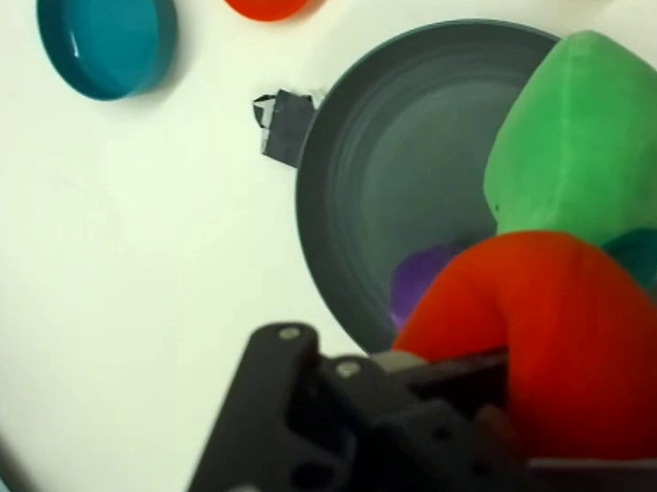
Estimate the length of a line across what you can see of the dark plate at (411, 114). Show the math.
Actual size ≈ 22.4 cm
Edges: (351, 335), (453, 21)
Size in pixels = sqrt((453 - 351)^2 + (335 - 21)^2) = 330 px
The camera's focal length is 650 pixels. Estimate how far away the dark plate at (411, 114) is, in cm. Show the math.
Depth = focal length * actual size / size in pixels = 650 * 22.4 / 330 = 44.1 cm
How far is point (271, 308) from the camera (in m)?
0.523
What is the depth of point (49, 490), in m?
0.704
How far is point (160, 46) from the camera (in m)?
0.463
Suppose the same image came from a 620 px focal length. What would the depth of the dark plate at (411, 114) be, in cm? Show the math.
Depth = focal length * actual size / size in pixels = 620 * 22.4 / 330 = 42.1 cm
